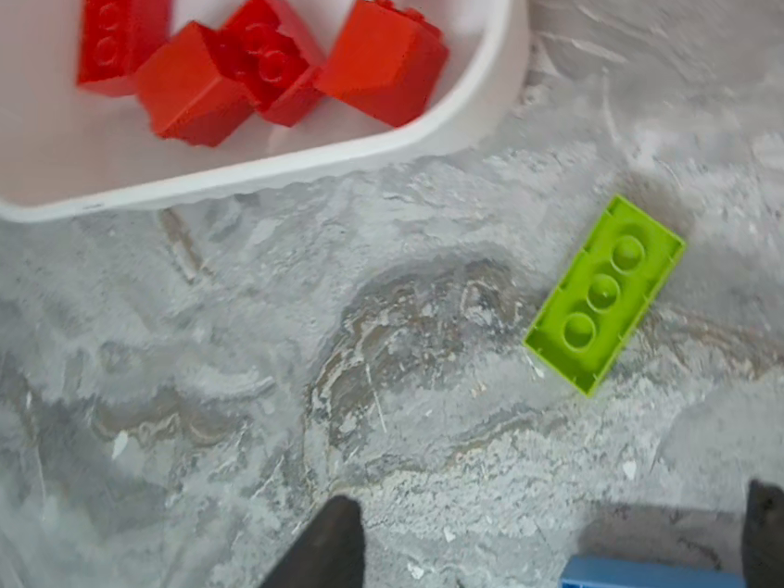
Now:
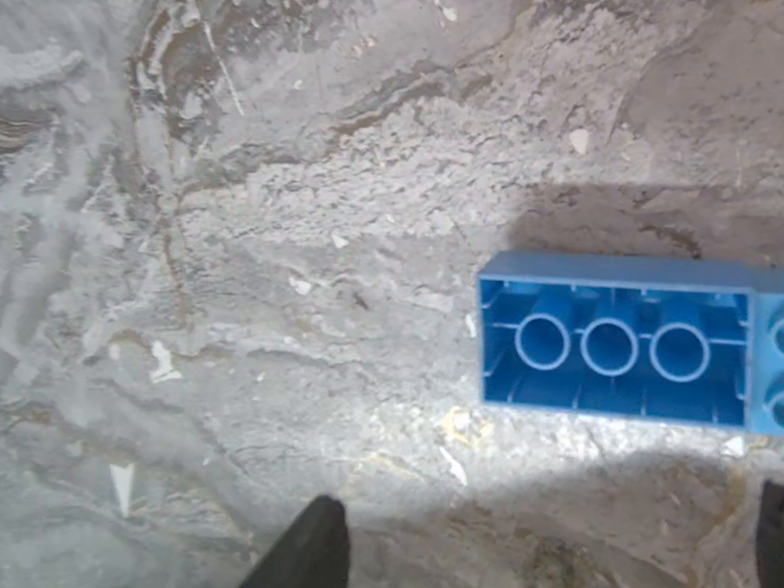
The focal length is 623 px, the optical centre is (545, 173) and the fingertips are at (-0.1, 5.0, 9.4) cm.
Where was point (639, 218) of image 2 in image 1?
[675, 533]
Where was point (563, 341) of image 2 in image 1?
out of view
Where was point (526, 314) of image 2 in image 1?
out of view
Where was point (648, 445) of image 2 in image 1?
out of view
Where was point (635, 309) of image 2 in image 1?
out of view
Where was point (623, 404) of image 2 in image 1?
out of view
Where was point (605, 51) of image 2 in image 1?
[646, 406]
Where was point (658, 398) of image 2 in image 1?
out of view
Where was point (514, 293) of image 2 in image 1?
out of view
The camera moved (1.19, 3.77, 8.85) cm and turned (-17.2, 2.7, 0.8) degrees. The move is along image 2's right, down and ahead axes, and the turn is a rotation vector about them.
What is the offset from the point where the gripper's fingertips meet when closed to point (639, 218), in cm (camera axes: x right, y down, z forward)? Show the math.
Match in image 1: (675, 533)
Lens distortion: small, but non-square pixels can throw off triangulation
Estimated depth ≈ 16.2 cm
Right of the camera = (x - centre x) · depth / focal length = (639 - 545) · 16.2 / 623 = 2.4 cm
Down from the camera = (y - centre y) · depth / focal length = (218 - 173) · 16.2 / 623 = 1.2 cm
From the fingertips = (right, down, depth) - fingertips = (2.4, 1.2, 16.2) - (-0.1, 5.0, 9.4) = (2.5, -3.8, 6.8) cm
Between the fingers? no
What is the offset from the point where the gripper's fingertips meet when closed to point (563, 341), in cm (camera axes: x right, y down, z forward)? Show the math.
Match in image 1: out of view, so can't triangulate
Estimated depth ≈ 15.0 cm
Right of the camera ≈ 0.5 cm
Down from the camera ≈ 3.8 cm
From the fingertips = (right, down, depth) - fingertips = (0.5, 3.8, 15.0) - (-0.1, 5.0, 9.4) = (0.6, -1.2, 5.6) cm
Between the fingers? no
